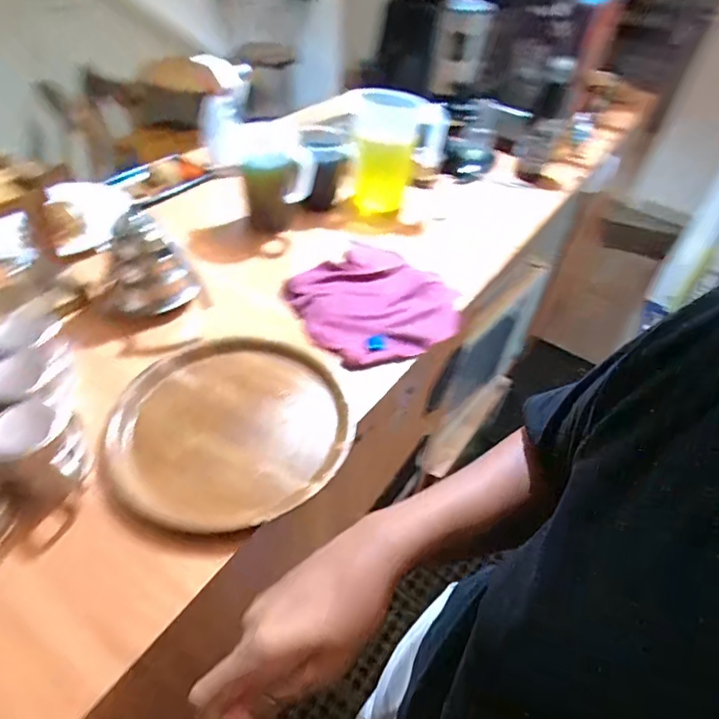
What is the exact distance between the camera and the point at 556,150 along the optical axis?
48.95 inches

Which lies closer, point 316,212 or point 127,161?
point 316,212

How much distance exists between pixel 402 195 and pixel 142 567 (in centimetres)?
94.1

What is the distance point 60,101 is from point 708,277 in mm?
3024

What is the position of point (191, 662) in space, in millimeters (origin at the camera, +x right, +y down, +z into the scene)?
(-186, 336, 544)

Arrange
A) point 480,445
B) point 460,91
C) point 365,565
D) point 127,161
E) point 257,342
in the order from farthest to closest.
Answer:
point 127,161 > point 480,445 > point 460,91 > point 257,342 > point 365,565

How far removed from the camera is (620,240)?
8.470 ft

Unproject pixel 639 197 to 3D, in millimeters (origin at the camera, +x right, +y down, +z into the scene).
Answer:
(1392, -806, 2443)

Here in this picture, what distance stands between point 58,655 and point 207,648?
15.8 cm

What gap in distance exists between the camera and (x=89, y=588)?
481 mm

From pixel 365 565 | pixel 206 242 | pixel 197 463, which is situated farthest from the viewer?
pixel 206 242

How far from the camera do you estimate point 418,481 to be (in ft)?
4.38

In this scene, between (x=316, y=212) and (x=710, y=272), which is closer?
(x=316, y=212)

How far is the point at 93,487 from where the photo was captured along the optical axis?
53.1 cm

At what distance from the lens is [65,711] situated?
0.41 metres

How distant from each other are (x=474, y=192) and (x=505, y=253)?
290 mm

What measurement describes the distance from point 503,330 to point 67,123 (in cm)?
208.2

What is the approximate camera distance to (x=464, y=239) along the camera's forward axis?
1362 mm

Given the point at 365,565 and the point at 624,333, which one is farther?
the point at 624,333

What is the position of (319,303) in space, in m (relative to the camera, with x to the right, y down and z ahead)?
(-0.065, -0.091, 0.799)

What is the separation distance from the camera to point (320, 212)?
991 mm

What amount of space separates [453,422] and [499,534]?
3.412ft

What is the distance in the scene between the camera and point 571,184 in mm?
1211
